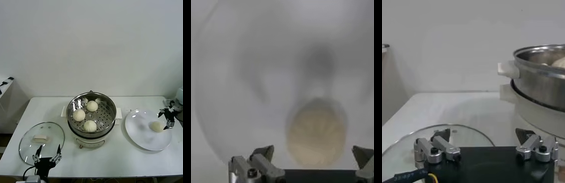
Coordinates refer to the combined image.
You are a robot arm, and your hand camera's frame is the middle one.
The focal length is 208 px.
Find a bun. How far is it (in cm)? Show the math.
Position in the image: (316, 133)
Edge pixels: (286, 132), (346, 132)
Span in the image = 346 − 286 = 60 px
True span ≈ 8.6 cm
Distance = focal length × true span / span in the image = 208 × 8.6 / 60 = 29.8 cm
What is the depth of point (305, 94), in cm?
29.5
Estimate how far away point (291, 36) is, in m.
0.291
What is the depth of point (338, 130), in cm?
29.9
